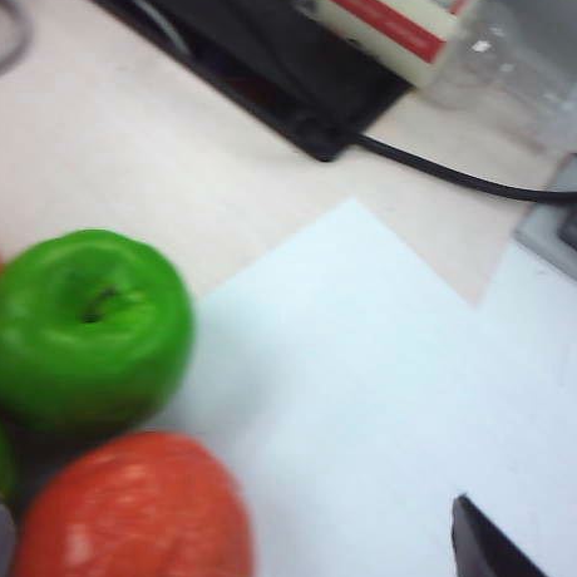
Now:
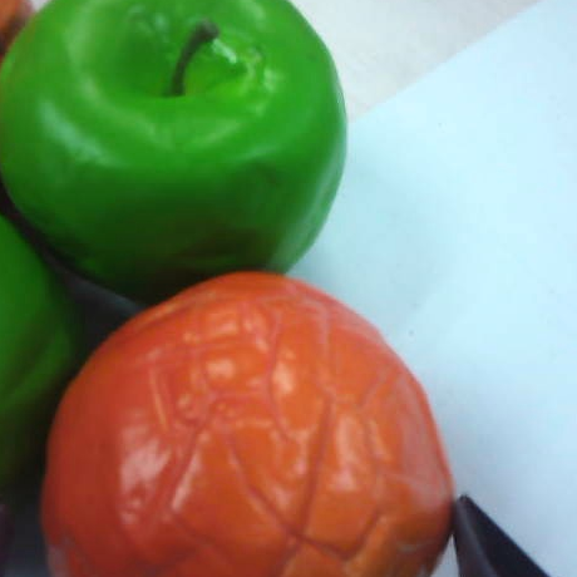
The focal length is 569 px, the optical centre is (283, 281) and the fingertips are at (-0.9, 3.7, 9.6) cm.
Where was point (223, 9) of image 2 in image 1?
[120, 266]
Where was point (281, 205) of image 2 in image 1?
[158, 377]
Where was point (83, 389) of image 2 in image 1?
[38, 511]
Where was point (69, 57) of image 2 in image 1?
[25, 302]
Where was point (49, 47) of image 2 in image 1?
[12, 296]
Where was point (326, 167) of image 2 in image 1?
[185, 351]
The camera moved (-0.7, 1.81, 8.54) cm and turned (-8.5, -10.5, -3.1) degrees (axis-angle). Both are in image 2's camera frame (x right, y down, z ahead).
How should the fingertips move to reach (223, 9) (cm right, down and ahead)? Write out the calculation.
Same point in image 1: (120, 266)
Lens distortion: small
Corrected for the turn = (120, 266) rotated by (8.5, 10.5, 3.1) degrees = (230, 176)
Disparity in y = 176 − 9 = 167 px
Pixels from centre = 176 − 281 = -105 px
Depth = (focal length × move down − pixels from centre × move ahead) ÷ disparity = (569 × 1.81 − (-105) × 8.54) ÷ 167 = (1029.89 − (-896.7)) ÷ 167 = 1926.59 ÷ 167 = 11.5 cm
Right of the camera = (x − centre x) × depth ÷ focal length = (223 − 283) × 11.5 ÷ 569 = -1.2 cm
Down from the camera = (y − centre y) × depth ÷ focal length = (9 − 281) × 11.5 ÷ 569 = -5.5 cm
Offset = (right, down, depth) − fingertips = (-1.2, -5.5, 11.5) − (-0.9, 3.7, 9.6) = (-0.3, -9.2, 1.9) cm
Would closing now pinch that exact spot? no
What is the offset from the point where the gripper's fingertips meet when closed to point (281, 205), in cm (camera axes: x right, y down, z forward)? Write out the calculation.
Same point in image 1: (158, 377)
Lens distortion: small
Corrected for the turn = (158, 377) rotated by (8.5, 10.5, 3.1) degrees = (263, 286)
Disparity in y = 286 − 205 = 81 px
Pixels from centre = 286 − 281 = 5 px
Depth = (focal length × move down − pixels from centre × move ahead) ÷ disparity = (569 × 1.81 − 5 × 8.54) ÷ 81 = (1029.89 − 42.7) ÷ 81 = 987.19 ÷ 81 = 12.2 cm
Right of the camera = (x − centre x) × depth ÷ focal length = (281 − 283) × 12.2 ÷ 569 = 0.0 cm
Down from the camera = (y − centre y) × depth ÷ focal length = (205 − 281) × 12.2 ÷ 569 = -1.6 cm
Offset = (right, down, depth) − fingertips = (0.0, -1.6, 12.2) − (-0.9, 3.7, 9.6) = (0.9, -5.3, 2.6) cm
Would closing now pinch that exact spot? no
